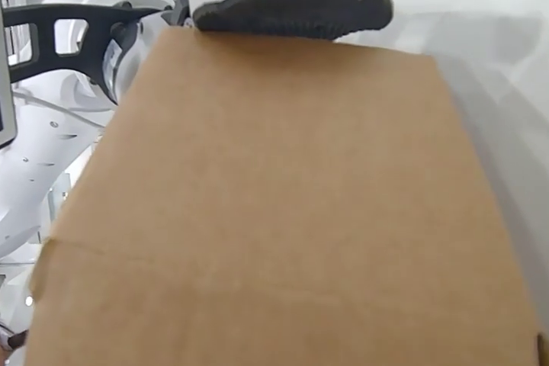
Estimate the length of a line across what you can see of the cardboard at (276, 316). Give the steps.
Real size ≈ 7.8 cm
Opposite edges: (33, 292), (536, 342)
Size in the image = √((536 − 33)² + (342 − 292)²) = 505 px
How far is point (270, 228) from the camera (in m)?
0.064
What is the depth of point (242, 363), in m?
0.053
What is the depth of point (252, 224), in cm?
6.4
